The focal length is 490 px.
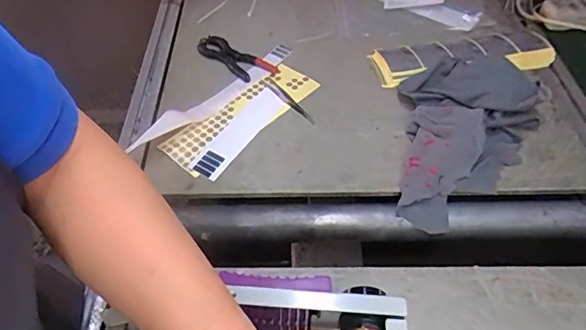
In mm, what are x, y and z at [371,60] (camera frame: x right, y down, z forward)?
(127, -170, 804)

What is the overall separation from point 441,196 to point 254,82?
1.087ft

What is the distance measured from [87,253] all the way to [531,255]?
0.529 m

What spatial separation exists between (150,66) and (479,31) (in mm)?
574

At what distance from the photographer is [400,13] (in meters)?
0.893

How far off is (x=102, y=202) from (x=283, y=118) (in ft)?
1.444

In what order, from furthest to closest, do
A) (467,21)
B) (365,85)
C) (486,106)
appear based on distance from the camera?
1. (467,21)
2. (365,85)
3. (486,106)

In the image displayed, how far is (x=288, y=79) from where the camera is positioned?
77.7 cm

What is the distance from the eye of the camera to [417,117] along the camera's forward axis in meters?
0.692

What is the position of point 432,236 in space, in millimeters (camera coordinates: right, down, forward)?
(173, 89, 622)

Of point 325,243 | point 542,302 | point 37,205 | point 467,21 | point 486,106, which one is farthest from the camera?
point 467,21

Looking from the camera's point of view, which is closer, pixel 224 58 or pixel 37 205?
pixel 37 205

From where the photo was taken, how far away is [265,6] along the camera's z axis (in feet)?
3.020

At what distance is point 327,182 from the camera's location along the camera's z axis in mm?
639

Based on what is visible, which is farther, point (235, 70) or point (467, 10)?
point (467, 10)

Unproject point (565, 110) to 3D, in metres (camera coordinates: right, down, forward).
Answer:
(0.406, -0.081, 0.752)

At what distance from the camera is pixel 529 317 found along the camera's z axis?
1.731ft

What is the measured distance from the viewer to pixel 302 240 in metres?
0.612

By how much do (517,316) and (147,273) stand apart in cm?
40.6

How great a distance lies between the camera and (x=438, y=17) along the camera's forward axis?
0.889 meters

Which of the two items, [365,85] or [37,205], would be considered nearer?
[37,205]

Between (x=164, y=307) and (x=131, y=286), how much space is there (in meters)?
0.025

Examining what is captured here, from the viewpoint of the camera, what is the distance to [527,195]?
64.6 centimetres
